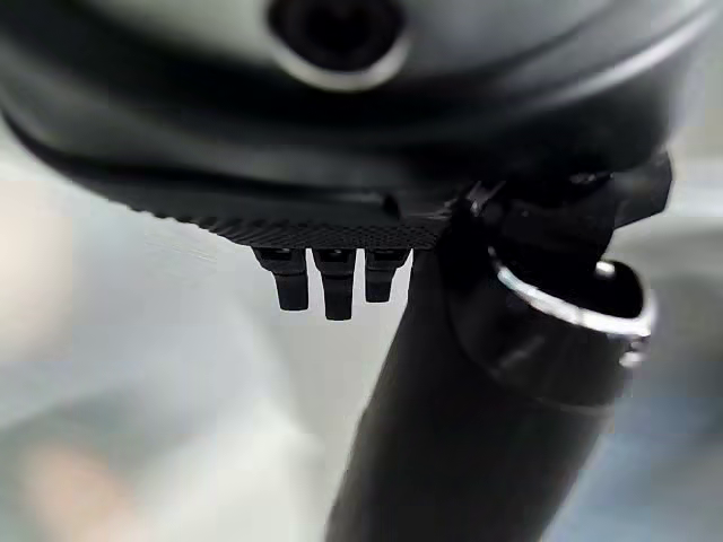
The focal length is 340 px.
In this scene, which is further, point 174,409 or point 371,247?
point 174,409

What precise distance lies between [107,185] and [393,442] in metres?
0.074

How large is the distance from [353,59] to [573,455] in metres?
0.078

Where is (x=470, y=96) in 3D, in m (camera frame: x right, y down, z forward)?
(0.014, -0.028, 0.051)

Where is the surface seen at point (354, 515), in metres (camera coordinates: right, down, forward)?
(-0.006, 0.058, 0.086)

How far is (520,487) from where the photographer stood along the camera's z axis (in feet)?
0.216

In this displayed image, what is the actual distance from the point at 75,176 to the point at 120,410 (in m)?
0.148

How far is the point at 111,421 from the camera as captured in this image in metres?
0.162

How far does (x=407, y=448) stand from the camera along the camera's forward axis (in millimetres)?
71

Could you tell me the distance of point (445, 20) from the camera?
0.043m

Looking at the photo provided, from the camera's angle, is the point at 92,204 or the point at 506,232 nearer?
the point at 506,232

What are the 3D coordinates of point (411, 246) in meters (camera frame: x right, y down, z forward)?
(0.008, -0.009, 0.083)

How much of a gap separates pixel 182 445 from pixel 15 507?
6.7 centimetres

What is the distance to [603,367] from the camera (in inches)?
2.24

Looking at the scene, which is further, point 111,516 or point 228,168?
point 111,516

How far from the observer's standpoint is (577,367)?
5.7 centimetres

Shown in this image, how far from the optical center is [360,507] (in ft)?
0.275

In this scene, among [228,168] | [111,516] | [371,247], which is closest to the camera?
[228,168]

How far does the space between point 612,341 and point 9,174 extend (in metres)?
0.252

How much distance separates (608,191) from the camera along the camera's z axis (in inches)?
2.25

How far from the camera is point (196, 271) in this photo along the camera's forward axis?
18.5cm

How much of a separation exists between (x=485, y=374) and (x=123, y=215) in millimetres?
206

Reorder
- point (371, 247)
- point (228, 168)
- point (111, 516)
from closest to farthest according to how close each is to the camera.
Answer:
point (228, 168) → point (371, 247) → point (111, 516)
